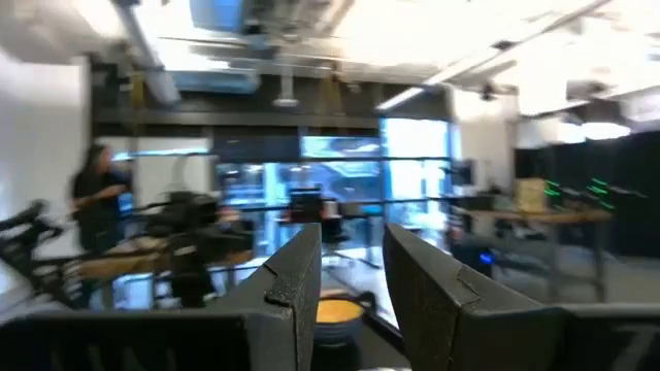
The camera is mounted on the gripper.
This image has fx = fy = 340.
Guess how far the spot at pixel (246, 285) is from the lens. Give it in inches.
around 2.6 in
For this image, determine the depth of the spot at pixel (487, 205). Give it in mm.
around 3547 mm
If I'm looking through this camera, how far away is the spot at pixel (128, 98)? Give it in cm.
around 397.7 cm
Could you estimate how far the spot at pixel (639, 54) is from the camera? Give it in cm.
around 400.2 cm
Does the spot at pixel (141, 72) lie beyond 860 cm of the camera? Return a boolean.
false
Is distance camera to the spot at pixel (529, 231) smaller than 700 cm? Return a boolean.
true
